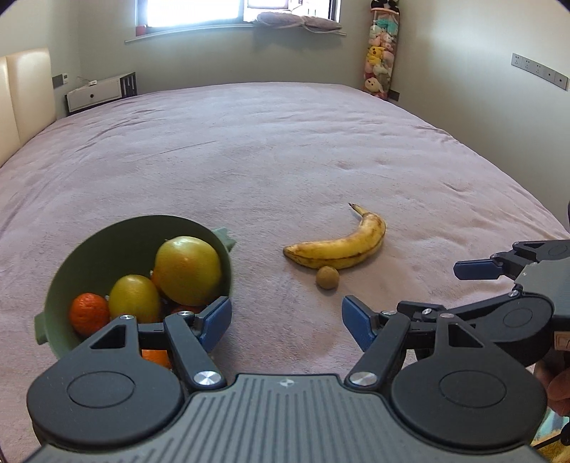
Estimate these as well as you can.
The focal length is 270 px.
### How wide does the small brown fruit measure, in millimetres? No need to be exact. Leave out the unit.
27

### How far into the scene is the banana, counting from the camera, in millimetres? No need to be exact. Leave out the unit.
321

